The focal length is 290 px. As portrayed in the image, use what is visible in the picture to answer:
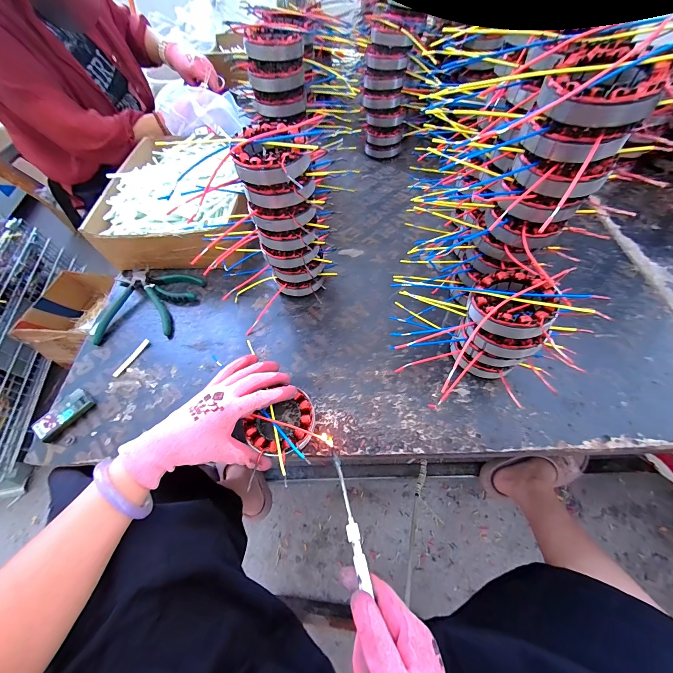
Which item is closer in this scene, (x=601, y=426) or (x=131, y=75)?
(x=601, y=426)

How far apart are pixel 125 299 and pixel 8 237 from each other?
2.771 feet

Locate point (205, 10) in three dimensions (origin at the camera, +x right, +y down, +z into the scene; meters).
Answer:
(-0.460, -1.145, 1.022)

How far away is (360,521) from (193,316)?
0.685 m

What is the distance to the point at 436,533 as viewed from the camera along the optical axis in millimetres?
763

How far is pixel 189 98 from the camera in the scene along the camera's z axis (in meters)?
0.596

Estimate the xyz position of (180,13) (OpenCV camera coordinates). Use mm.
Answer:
(-589, -1218, 1096)

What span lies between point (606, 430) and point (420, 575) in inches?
23.87

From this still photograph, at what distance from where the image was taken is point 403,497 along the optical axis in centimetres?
81.2

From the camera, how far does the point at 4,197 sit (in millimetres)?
1418

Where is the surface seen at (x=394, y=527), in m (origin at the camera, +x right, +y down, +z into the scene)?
(0.155, 0.511, 0.777)

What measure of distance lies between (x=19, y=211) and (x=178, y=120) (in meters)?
1.664

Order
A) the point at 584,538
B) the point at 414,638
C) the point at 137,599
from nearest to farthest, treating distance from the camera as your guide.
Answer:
the point at 414,638, the point at 137,599, the point at 584,538

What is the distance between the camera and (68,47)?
63.3 cm

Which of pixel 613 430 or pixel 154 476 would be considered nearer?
pixel 154 476

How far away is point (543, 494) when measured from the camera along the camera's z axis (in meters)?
0.562

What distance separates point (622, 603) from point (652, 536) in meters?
0.582

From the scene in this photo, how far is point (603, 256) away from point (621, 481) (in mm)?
677

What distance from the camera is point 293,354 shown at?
43.9cm

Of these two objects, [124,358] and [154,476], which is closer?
[154,476]

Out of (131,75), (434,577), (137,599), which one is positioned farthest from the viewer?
(131,75)

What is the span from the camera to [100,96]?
27.38 inches

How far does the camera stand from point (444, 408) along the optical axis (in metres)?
0.384
